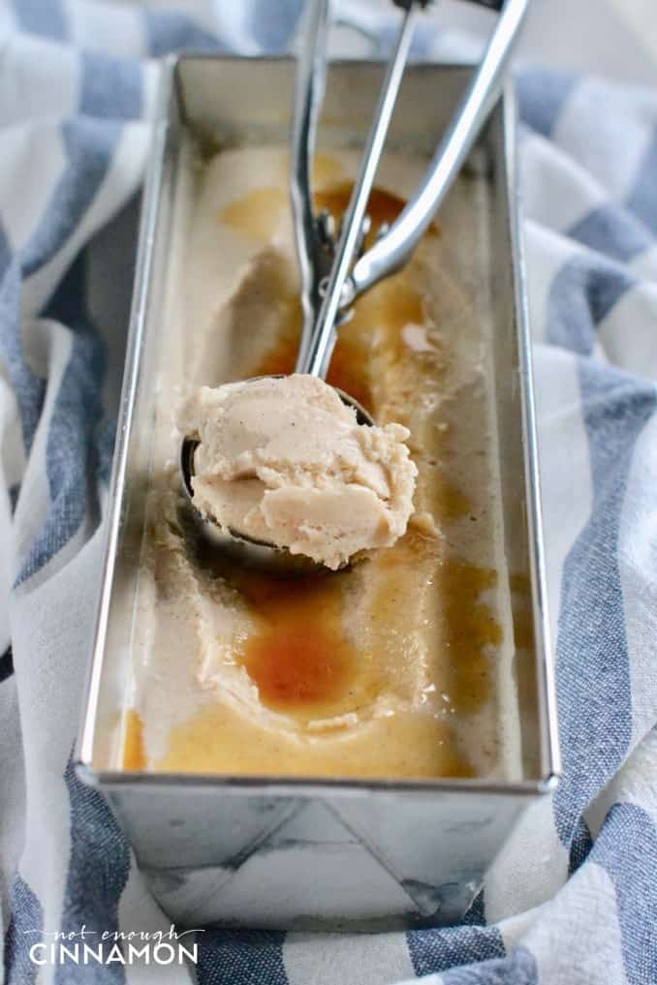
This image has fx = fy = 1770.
How far is the metal loaf pan at (319, 818) away from the ice cream scoop at (297, 468)?
Options: 7.2 inches | 3.6 inches

3.6 inches

What's the camera-distance offset of the spot at (581, 474) beyond the metal loaf pan at (319, 818)?
Options: 6.6 inches | 3.3 inches | 2.4 inches | 4.7 inches

4.7 inches

quick check: the spot at (505, 138) or the spot at (436, 802) closer to cam?
Options: the spot at (436, 802) | the spot at (505, 138)

the spot at (436, 802)

